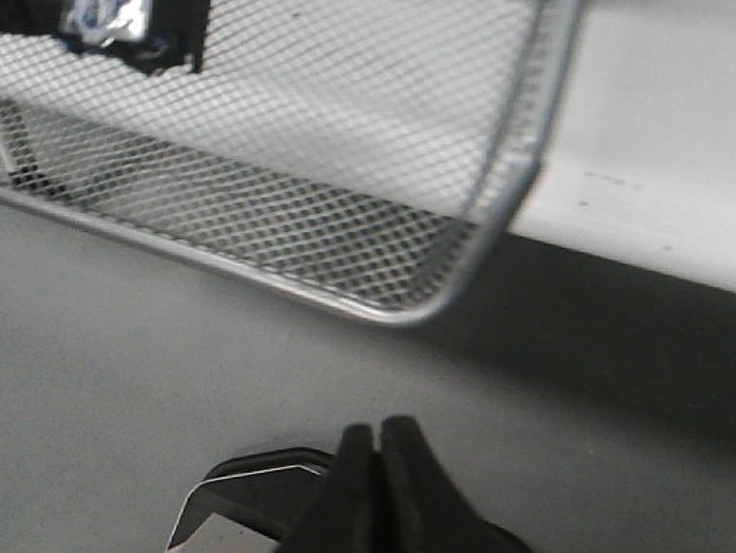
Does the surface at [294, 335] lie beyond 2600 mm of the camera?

nope

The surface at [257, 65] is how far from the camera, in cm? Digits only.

30.7

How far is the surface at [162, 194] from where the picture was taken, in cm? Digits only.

31.2

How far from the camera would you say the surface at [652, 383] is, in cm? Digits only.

99.8

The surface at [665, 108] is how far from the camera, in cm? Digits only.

25.9

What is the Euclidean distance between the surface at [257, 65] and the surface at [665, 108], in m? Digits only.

0.166

